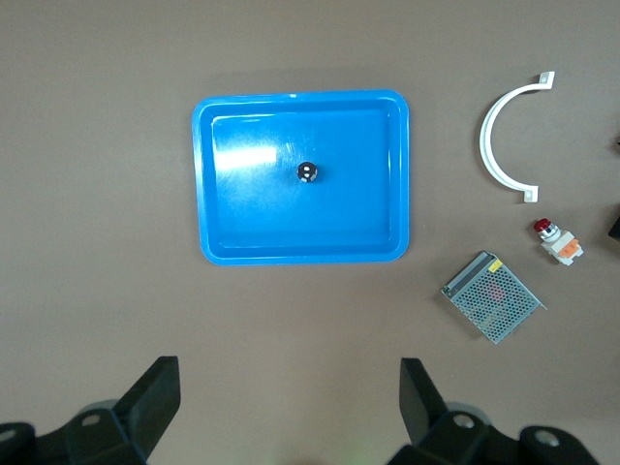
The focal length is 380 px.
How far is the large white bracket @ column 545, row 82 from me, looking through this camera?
0.566 m
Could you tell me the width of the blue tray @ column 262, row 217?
0.333 m
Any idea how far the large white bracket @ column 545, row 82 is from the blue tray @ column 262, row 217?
0.487 m
